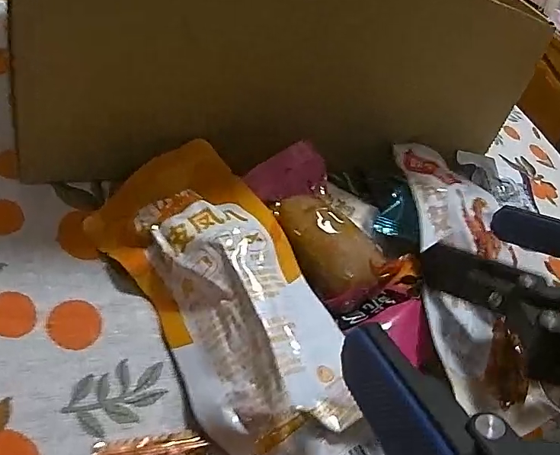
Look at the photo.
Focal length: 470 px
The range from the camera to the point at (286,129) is 8.8 in.
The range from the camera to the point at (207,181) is 7.5 in.
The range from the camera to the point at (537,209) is 12.5 in.
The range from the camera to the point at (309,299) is 6.6 in.
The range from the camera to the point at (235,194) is 7.4 in.
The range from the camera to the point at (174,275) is 6.6 in.
